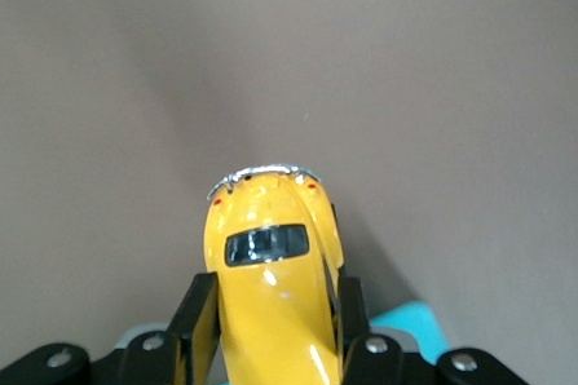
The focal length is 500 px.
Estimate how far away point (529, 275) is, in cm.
32.9
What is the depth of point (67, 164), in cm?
33.9
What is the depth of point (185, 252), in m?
0.34
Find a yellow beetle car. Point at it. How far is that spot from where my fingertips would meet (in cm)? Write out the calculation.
Where the fingertips would meet: at (280, 305), depth ≈ 16.4 cm
Yellow beetle car: at (272, 237), depth ≈ 15.1 cm
Forward = object depth - fingertip depth = 15.1 - 16.4 = -1.3 cm
Right of the fingertips ≈ -0.2 cm
Down from the fingertips ≈ -2.5 cm
Straight-line distance = √(forward² + right² + down²) = √((-1.3)² + (-0.2)² + (-2.5)²) = 2.8 cm
